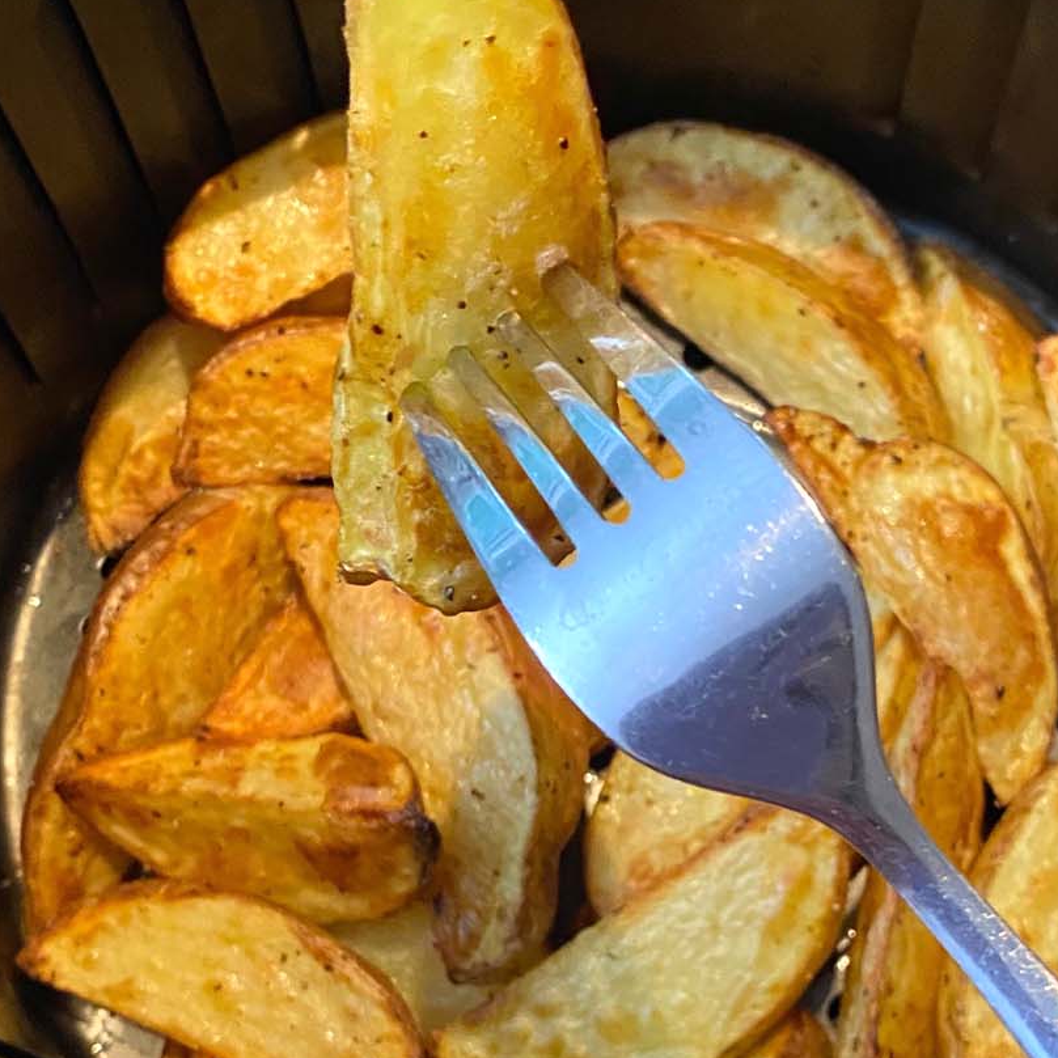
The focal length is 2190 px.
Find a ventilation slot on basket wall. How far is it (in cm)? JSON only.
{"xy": [241, 5], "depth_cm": 33.2}
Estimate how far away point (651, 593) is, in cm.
23.8
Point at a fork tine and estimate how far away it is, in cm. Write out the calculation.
Location: (478, 507)
Edge pixels: (407, 392), (534, 597)
Size in the image = √((534 - 407)² + (597 - 392)²) = 241 px
Physical size ≈ 2.7 cm
Distance = focal length · physical size / size in the image = 2190 · 2.7 / 241 = 24.5 cm
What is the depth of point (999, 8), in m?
0.339
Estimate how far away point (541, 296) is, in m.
0.262
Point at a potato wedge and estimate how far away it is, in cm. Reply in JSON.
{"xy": [449, 183], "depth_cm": 25.3}
